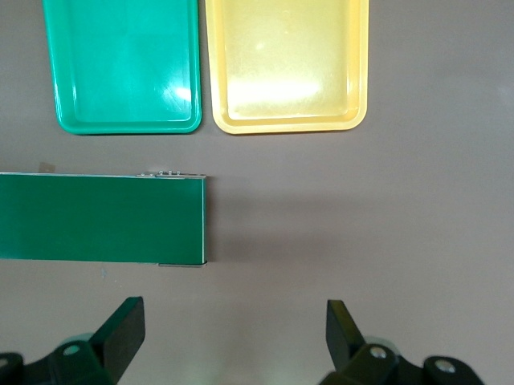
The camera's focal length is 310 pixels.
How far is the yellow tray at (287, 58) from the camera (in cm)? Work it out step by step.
Real span ≈ 26.7 cm
Edge pixels: (210, 66), (367, 66)
Apparent span = 367 − 210 = 157 px
Distance from the camera = focal length × real span ÷ apparent span = 310 × 26.7 ÷ 157 = 52.7 cm
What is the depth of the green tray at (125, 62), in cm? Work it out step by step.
Real span ≈ 25.1 cm
Edge pixels: (51, 67), (198, 65)
Apparent span = √((198 − 51)² + (67 − 65)²) = 147 px
Distance from the camera = focal length × real span ÷ apparent span = 310 × 25.1 ÷ 147 = 52.9 cm
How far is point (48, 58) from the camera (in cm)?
54.1
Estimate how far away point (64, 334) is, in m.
0.633
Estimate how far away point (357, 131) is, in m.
0.560
